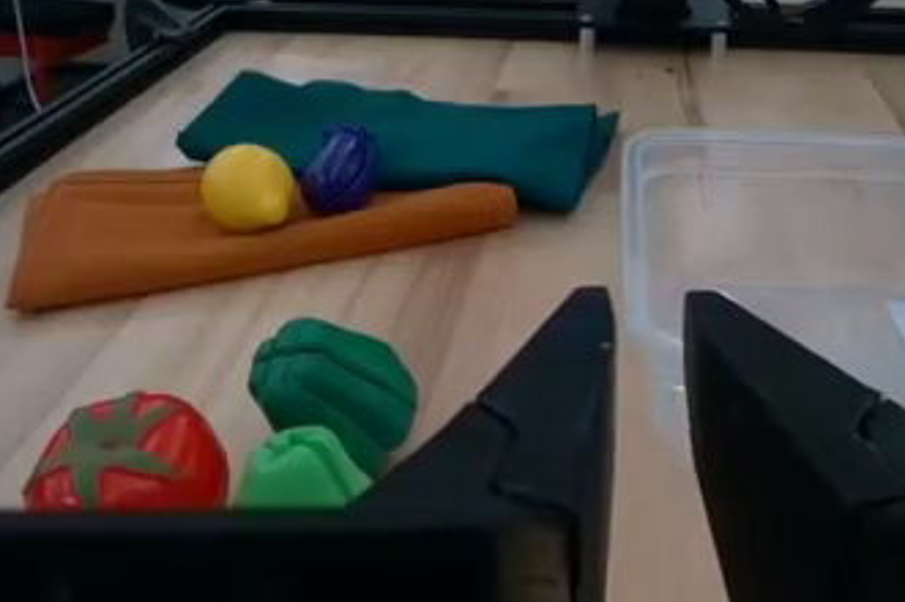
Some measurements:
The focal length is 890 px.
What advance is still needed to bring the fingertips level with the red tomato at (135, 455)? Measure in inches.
Approx. 4.5 in
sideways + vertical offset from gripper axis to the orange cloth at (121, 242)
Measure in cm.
Left by 22.6 cm and down by 11.4 cm
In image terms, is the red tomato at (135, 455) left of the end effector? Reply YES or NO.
YES
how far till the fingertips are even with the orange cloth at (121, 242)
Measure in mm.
Approx. 291 mm
